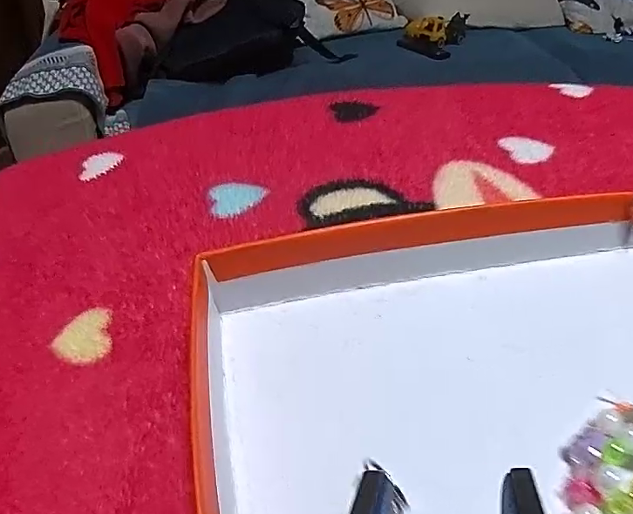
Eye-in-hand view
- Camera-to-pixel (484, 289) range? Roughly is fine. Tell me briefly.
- Maybe 8 inches.
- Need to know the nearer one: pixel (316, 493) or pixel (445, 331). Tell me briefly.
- Pixel (316, 493), it seems.
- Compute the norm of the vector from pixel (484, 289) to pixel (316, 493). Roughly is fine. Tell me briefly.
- Looks like 4 inches.
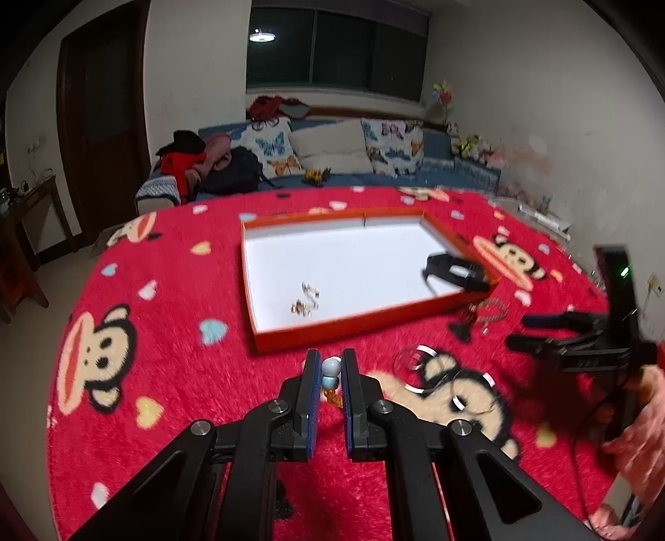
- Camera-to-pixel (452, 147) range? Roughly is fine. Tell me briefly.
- Maybe 78 inches.
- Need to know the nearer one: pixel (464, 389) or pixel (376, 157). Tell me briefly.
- Pixel (464, 389), it seems.
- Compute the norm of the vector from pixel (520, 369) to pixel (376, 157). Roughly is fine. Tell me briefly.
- Looks like 74 inches.
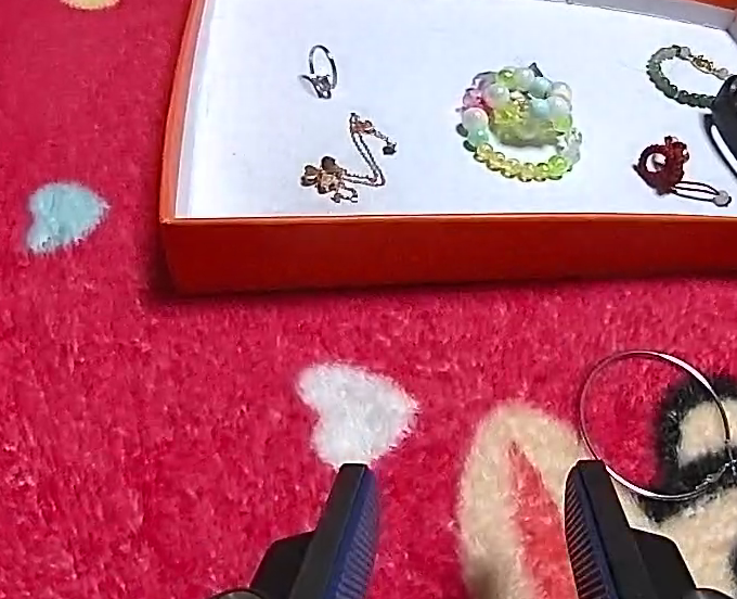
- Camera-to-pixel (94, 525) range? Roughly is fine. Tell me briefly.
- Maybe 6 inches.
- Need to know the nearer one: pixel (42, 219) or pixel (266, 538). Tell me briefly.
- Pixel (266, 538), it seems.
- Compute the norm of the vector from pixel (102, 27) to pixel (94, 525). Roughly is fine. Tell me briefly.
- Looks like 9 inches.
